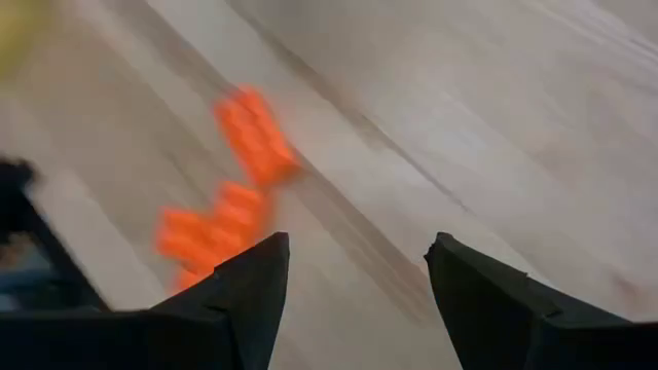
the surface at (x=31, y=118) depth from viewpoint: 27.9 cm.
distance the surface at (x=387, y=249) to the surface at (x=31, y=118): 31.2 cm.
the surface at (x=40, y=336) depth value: 3.4 cm.
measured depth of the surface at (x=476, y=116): 20.4 cm.
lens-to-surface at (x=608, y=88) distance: 19.0 cm.
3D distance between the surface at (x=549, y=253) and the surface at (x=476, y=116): 8.9 cm.
